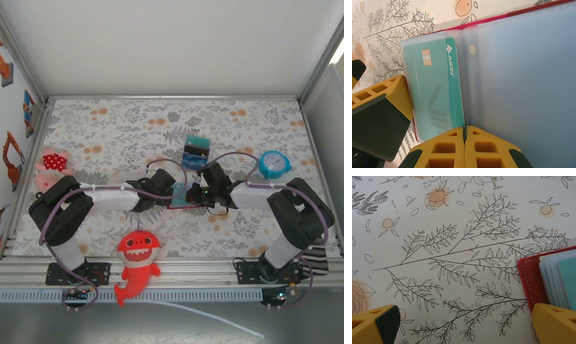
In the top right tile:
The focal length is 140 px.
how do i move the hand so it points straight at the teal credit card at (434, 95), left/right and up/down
Needs 2.3 centimeters to the left and 1.9 centimeters up to point at the teal credit card at (434, 95).
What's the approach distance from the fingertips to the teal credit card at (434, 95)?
Around 2.0 centimeters forward.
